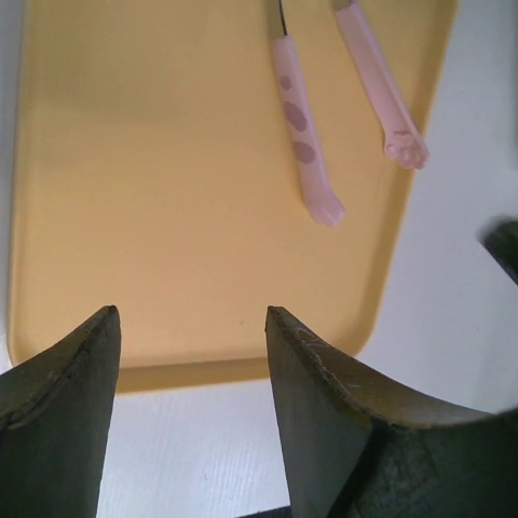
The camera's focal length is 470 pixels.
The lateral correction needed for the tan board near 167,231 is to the left.
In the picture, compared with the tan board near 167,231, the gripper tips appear lower.
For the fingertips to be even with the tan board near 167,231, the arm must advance 7.9 cm.
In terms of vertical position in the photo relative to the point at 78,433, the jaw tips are further up.
